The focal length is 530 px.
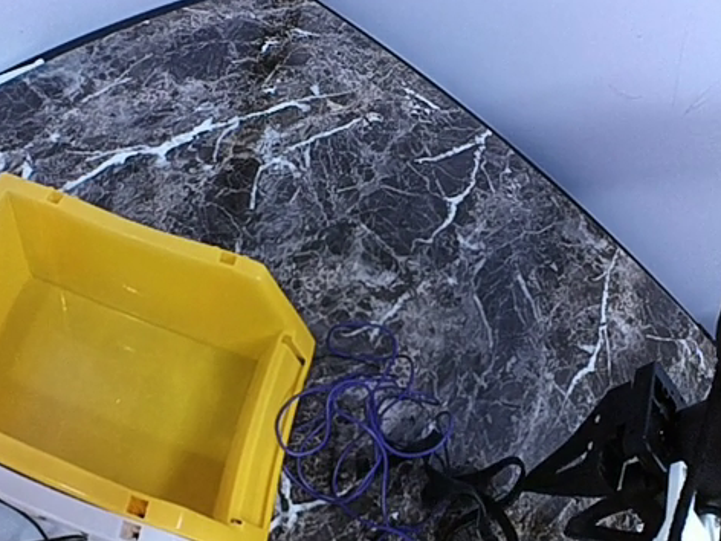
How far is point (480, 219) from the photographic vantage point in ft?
1.384

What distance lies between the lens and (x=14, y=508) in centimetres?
19.7

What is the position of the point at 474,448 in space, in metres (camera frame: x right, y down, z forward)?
(0.071, 0.110, 0.308)

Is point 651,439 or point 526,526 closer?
point 651,439

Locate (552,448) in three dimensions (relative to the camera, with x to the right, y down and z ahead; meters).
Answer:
(0.131, 0.121, 0.327)

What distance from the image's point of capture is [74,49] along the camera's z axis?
0.370m

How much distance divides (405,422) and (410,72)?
1.176ft

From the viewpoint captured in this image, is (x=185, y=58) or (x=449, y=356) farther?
(x=185, y=58)

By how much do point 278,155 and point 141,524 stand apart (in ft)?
0.932

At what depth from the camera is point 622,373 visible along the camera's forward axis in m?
0.389

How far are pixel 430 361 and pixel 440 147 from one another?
0.210 meters

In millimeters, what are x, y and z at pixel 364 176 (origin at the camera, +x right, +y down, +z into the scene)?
(3, -72, 400)

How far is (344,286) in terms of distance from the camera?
1.114 ft

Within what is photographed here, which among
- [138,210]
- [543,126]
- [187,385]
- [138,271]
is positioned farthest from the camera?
[543,126]

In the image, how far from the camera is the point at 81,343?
255mm

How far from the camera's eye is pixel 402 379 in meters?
0.317

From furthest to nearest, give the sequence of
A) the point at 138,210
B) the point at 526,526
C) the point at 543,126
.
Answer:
the point at 543,126, the point at 138,210, the point at 526,526

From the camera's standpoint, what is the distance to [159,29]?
41.6 centimetres

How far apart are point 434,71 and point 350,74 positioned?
0.511ft

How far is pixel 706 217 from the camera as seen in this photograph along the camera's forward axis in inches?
18.60

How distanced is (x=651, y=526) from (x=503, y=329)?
18.8 centimetres

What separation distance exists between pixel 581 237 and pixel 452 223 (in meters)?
0.145

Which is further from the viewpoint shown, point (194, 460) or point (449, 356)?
point (449, 356)
